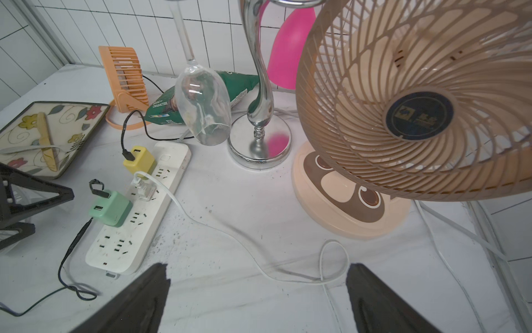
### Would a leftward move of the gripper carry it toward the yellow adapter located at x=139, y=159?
Yep.

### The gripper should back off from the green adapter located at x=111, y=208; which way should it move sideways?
Right.

